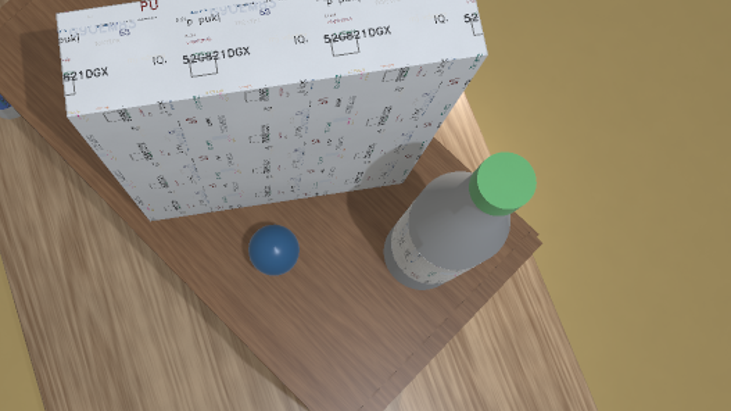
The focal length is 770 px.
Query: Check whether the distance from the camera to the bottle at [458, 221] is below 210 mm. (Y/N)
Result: N.
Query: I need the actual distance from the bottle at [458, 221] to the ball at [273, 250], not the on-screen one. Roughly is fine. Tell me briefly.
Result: Around 174 mm, point to point.
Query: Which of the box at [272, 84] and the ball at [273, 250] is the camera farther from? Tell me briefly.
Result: The ball, it's more distant.
